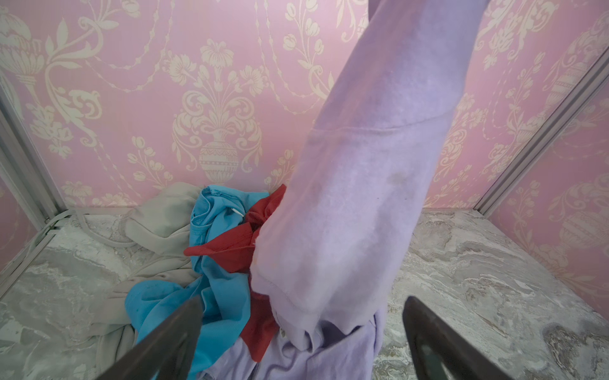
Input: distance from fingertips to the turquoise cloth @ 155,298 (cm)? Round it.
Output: ~24 centimeters.
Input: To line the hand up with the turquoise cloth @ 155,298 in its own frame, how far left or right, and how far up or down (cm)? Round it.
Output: 17 centimeters to the left, then 13 centimeters down.
